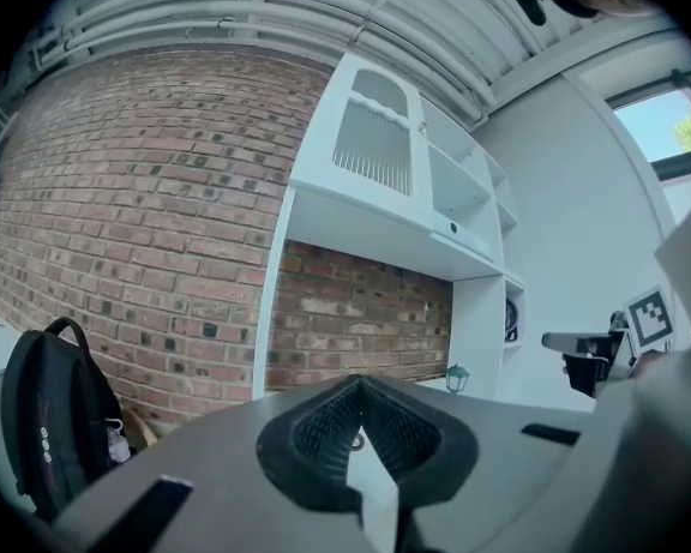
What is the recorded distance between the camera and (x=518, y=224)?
2.197 ft

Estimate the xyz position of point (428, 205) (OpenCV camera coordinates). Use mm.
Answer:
(185, -161, 369)

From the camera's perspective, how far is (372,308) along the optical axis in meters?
0.658

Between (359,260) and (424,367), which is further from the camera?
(424,367)

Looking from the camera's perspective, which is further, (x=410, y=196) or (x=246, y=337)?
(x=246, y=337)

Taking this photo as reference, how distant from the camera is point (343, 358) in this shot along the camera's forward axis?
58.9 cm

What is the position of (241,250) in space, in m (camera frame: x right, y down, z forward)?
(-0.316, -0.082, 0.514)

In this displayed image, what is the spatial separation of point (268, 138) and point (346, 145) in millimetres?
491

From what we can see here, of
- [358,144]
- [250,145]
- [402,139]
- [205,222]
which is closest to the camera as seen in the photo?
[358,144]

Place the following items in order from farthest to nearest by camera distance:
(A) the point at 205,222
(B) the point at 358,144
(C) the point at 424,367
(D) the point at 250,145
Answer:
(C) the point at 424,367 > (D) the point at 250,145 > (A) the point at 205,222 > (B) the point at 358,144

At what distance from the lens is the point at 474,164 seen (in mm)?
667

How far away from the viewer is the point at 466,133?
60.6cm

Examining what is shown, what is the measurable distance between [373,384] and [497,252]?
710mm

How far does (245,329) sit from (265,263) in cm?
20.7

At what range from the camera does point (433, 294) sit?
79.4 cm

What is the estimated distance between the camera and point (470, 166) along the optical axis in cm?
68.3

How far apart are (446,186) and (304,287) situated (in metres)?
0.647

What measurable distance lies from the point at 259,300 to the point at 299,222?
271 millimetres

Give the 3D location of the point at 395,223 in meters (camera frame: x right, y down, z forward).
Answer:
(0.101, -0.109, 0.355)

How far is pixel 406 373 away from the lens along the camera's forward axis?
2.222 ft

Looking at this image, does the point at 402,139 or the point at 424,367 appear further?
the point at 424,367

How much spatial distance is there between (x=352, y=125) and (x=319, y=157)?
0.149m

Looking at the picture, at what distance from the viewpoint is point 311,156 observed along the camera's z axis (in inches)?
11.09
